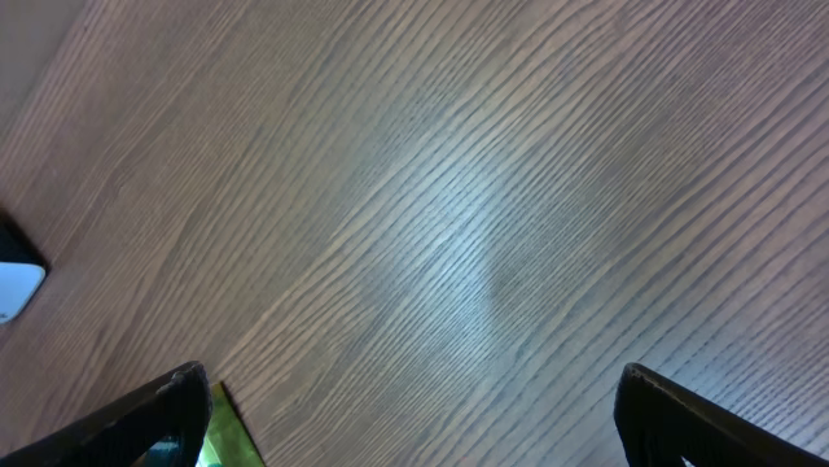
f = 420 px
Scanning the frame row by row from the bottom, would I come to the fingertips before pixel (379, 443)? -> no
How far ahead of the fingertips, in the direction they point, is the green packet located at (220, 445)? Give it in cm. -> 19.0
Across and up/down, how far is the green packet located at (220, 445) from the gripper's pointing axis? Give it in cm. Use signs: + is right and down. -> -17.4, 26.2
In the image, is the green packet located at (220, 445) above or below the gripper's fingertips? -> below
